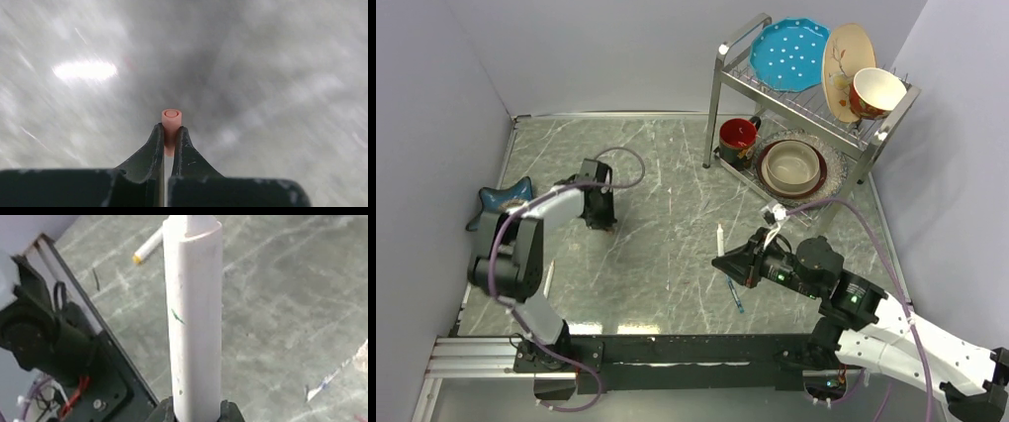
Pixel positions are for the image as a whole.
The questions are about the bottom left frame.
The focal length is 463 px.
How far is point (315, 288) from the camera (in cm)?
44.1
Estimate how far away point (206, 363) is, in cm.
11.3
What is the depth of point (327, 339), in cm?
41.2
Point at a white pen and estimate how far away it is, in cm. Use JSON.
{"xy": [192, 310], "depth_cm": 10.3}
